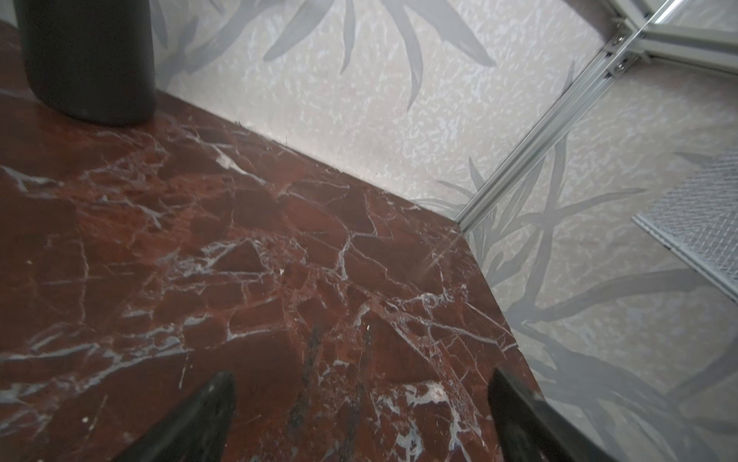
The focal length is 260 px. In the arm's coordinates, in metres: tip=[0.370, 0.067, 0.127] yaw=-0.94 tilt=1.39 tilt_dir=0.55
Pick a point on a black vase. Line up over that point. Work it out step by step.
Black vase: pixel (85, 41)
Going straight down, the gripper lands: below the picture
Offset right in the picture: about -0.251 m
Offset up in the picture: about 0.235 m
Picture right, in the arm's axes = (cos(yaw), sin(yaw)) = (cos(-0.94), sin(-0.94)) = (0.590, -0.808)
Picture up, in the arm's axes = (-sin(yaw), cos(yaw)) = (0.808, 0.590)
Move = offset right * picture right + offset up * picture up = -0.251 * (0.590, -0.808) + 0.235 * (0.808, 0.590) = (0.042, 0.341) m
New position = tip + move = (0.370, 0.067) + (0.042, 0.341) = (0.412, 0.408) m
Length of the move = sqrt(0.042^2 + 0.341^2) = 0.344 m
Lined up already (within 0.02 m)? 0.344 >= 0.02, so no
